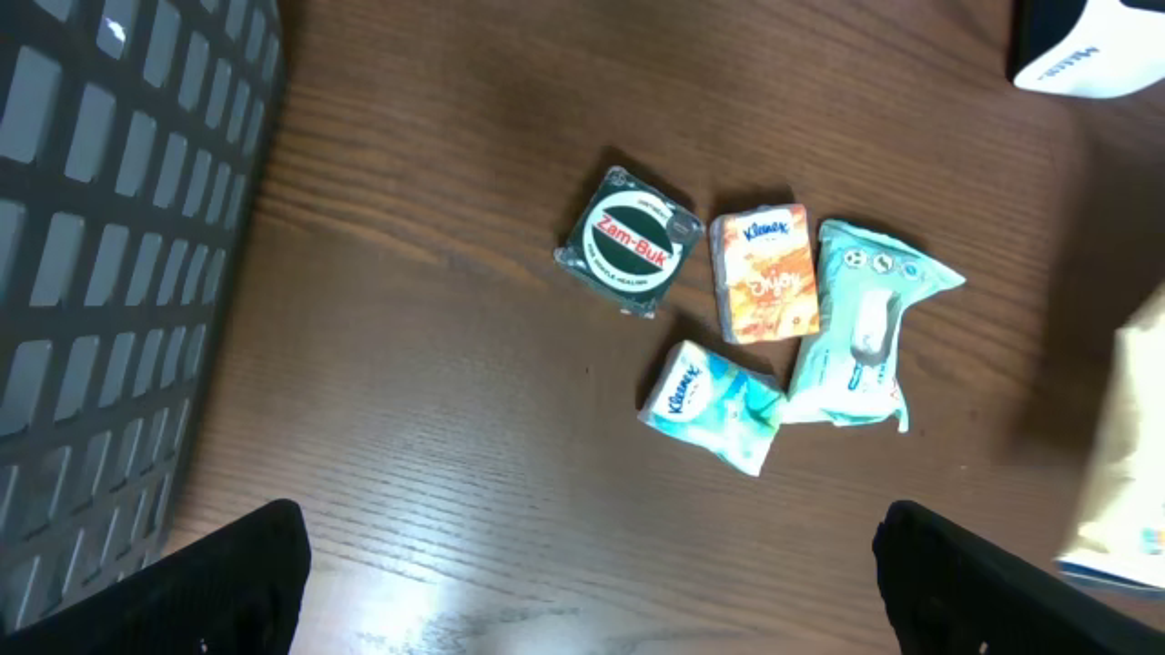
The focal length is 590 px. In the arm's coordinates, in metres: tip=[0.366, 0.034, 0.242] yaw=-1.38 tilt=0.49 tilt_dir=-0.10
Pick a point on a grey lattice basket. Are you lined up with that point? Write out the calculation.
Grey lattice basket: pixel (142, 79)
Spot straight below the gripper: (518, 393)
Offset right in the image ≈ -0.121 m
Offset up in the image ≈ 0.110 m
Image right, in the arm's axes = (cos(yaw), sin(yaw)) = (cos(-1.38), sin(-1.38)) = (0.190, -0.982)
Image up, in the arm's axes = (-sin(yaw), cos(yaw)) = (0.982, 0.190)
Move = offset right · image right + offset up · image up = -0.121 · (0.190, -0.982) + 0.110 · (0.982, 0.190) = (0.085, 0.140) m
Target = tip + move = (0.366, 0.034) + (0.085, 0.140) = (0.451, 0.174) m
Length of the move = √(0.085² + 0.140²) = 0.164 m
Lined up (within 0.02 m)? 0.164 ≥ 0.02, so no
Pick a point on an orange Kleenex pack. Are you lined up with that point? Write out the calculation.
Orange Kleenex pack: pixel (761, 255)
Spot straight below the gripper: (518, 393)
Offset right in the image ≈ 0.132 m
Offset up in the image ≈ 0.079 m
Image right, in the arm's axes = (cos(yaw), sin(yaw)) = (cos(-1.38), sin(-1.38)) = (0.190, -0.982)
Image up, in the arm's axes = (-sin(yaw), cos(yaw)) = (0.982, 0.190)
Move = offset right · image right + offset up · image up = 0.132 · (0.190, -0.982) + 0.079 · (0.982, 0.190) = (0.103, -0.115) m
Target = tip + move = (0.366, 0.034) + (0.103, -0.115) = (0.469, -0.081) m
Length of the move = √(0.103² + (-0.115)²) = 0.154 m
Lined up (within 0.02 m)? 0.154 ≥ 0.02, so no
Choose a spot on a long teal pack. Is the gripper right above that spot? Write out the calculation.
Long teal pack: pixel (880, 275)
Spot straight below the gripper: (518, 393)
Offset right in the image ≈ 0.202 m
Offset up in the image ≈ 0.069 m
Image right, in the arm's axes = (cos(yaw), sin(yaw)) = (cos(-1.38), sin(-1.38)) = (0.190, -0.982)
Image up, in the arm's axes = (-sin(yaw), cos(yaw)) = (0.982, 0.190)
Move = offset right · image right + offset up · image up = 0.202 · (0.190, -0.982) + 0.069 · (0.982, 0.190) = (0.106, -0.185) m
Target = tip + move = (0.366, 0.034) + (0.106, -0.185) = (0.472, -0.151) m
Length of the move = √(0.106² + (-0.185)²) = 0.213 m
Lined up (within 0.02 m)? 0.213 ≥ 0.02, so no
